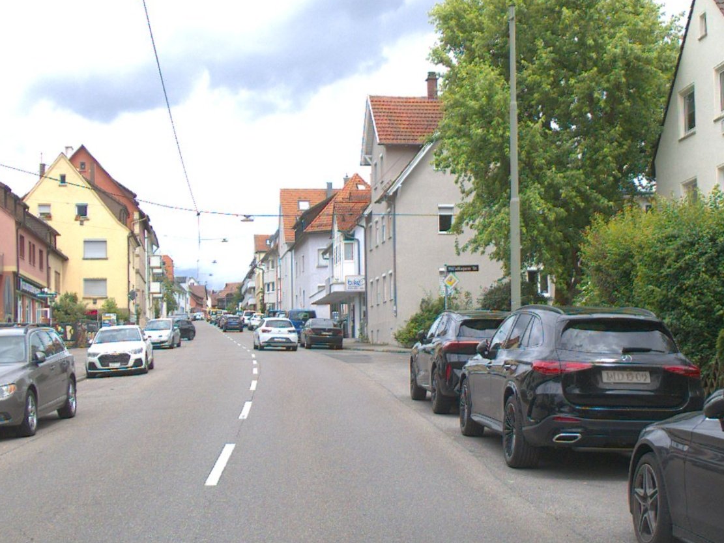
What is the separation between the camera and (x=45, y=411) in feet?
50.6

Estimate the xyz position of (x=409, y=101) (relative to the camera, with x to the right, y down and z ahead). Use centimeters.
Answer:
(253, -860, 5606)

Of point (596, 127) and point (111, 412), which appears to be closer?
point (111, 412)

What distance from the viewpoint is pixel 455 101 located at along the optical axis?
33960 mm

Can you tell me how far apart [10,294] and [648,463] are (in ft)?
172

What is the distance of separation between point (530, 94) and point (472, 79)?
4.76 metres

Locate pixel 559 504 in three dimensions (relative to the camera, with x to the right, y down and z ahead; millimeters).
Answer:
(1589, 1785, 8406)

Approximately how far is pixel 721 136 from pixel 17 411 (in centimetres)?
2296

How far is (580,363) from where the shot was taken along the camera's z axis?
400 inches

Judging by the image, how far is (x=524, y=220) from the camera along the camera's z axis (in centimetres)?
3285

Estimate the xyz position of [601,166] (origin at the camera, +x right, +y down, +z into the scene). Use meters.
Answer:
(7.63, -3.18, 33.56)

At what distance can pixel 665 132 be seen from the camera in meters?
34.3

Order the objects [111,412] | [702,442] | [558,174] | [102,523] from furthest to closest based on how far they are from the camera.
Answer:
[558,174], [111,412], [102,523], [702,442]

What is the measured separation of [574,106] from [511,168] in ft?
9.02

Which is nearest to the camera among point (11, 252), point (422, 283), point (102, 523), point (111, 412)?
point (102, 523)

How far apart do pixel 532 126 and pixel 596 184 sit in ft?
12.5

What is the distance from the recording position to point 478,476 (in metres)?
9.75

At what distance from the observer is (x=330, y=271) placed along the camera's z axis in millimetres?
78455

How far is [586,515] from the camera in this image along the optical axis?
7966mm

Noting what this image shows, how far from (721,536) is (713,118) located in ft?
88.6

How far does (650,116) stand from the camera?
119 ft

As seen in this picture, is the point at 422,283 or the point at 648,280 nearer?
the point at 648,280

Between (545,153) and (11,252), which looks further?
(11,252)
